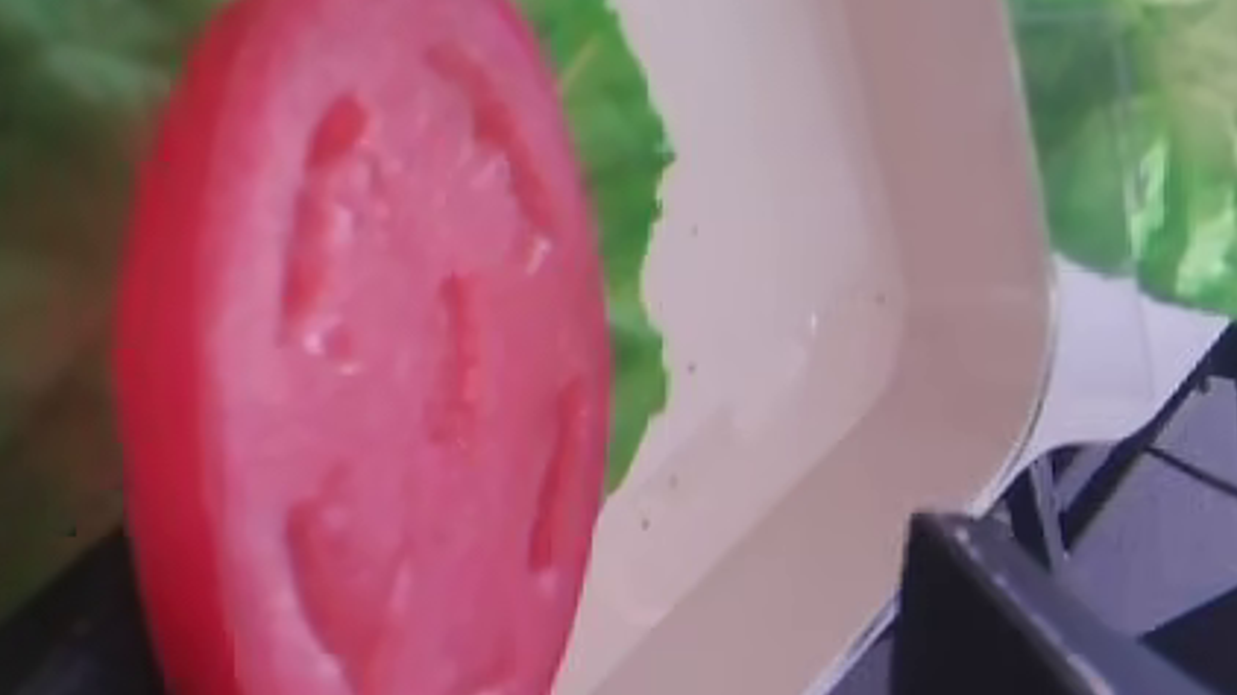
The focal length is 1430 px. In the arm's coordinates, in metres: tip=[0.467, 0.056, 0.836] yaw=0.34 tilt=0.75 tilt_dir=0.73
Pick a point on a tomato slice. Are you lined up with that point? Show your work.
Tomato slice: pixel (373, 511)
Going straight down, the gripper lands at: (551, 564)
Error right in the picture ~ -0.024 m
Error up in the picture ~ 0.011 m
Picture right, in the arm's axes = (cos(yaw), sin(yaw)) = (cos(0.34), sin(0.34)) = (0.943, 0.333)
Picture up, in the arm's axes = (-sin(yaw), cos(yaw)) = (-0.333, 0.943)
Move = error right * picture right + error up * picture up = -0.024 * (0.943, 0.333) + 0.011 * (-0.333, 0.943) = (-0.026, 0.002) m
Target = tip + move = (0.467, 0.056) + (-0.026, 0.002) = (0.441, 0.058) m
Length of the move = sqrt((-0.026)**2 + 0.002**2) = 0.026 m
Lined up (within 0.02 m)? 0.026 >= 0.02, so no
